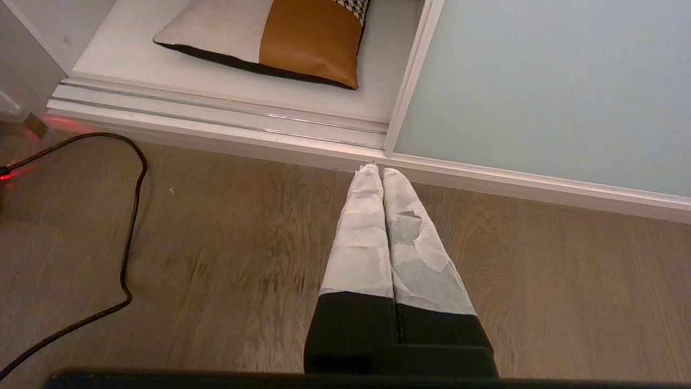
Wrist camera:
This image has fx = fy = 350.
Looking at point (527, 120) and point (343, 151), what sits nearer the lens is point (527, 120).
Looking at point (77, 226) and point (645, 210), what sits nearer the lens is point (77, 226).
Looking at the track @ (215, 115) and point (439, 19), what sits nearer the lens is point (439, 19).
The estimated distance from point (343, 151) to the track @ (215, 115) is 29.4 centimetres.
Along the camera's viewing axis, point (313, 291) is 66.9 centimetres out.
The real-world distance between point (645, 210) and point (439, 19) is approximately 75.5 centimetres.
The depth at point (209, 128) is 75.3 centimetres.
